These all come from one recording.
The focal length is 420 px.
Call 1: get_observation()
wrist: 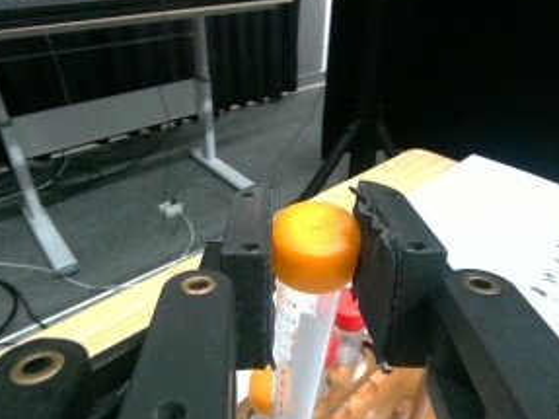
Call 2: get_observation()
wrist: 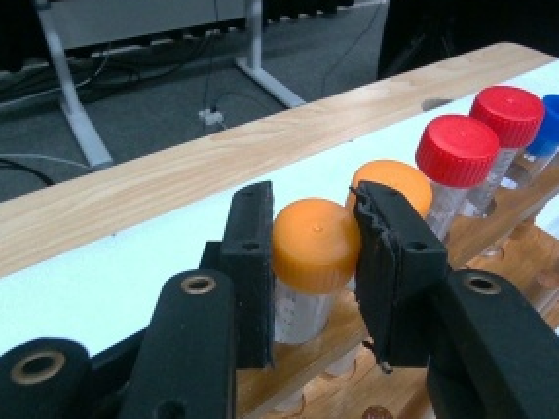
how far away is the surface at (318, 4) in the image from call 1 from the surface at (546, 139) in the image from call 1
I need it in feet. 6.1 feet
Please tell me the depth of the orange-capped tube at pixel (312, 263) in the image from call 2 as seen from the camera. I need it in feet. 0.3 feet
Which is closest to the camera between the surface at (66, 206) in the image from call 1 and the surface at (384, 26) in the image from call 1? The surface at (384, 26) in the image from call 1
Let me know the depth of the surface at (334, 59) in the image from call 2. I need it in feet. 6.4 feet
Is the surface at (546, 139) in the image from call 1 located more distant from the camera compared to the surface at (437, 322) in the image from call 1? Yes
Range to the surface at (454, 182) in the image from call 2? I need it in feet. 0.4 feet
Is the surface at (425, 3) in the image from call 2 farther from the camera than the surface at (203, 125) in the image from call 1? No
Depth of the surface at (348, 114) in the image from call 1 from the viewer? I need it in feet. 5.2 feet
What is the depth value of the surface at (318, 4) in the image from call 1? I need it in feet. 8.4 feet
